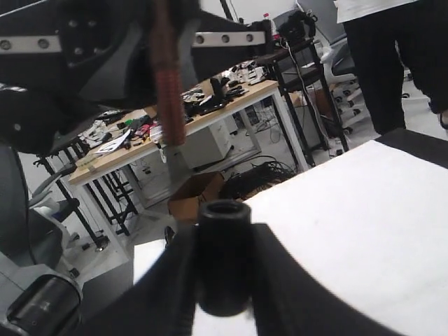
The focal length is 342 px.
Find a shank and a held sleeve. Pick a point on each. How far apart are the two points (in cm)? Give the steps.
Shank: pixel (168, 84), depth ≈ 12.4 cm
Held sleeve: pixel (224, 265), depth ≈ 10.4 cm
Gap in the image plane ≈ 6.2 cm
Depth gap = 12.4 - 10.4 = 2.0 cm
Distance = sqrt(gap in the image plane^2 + depth gap^2) = sqrt(6.2^2 + 2.0^2) = 6.5 cm
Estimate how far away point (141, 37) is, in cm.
11.8
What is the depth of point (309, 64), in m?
2.249
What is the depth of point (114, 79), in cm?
14.6
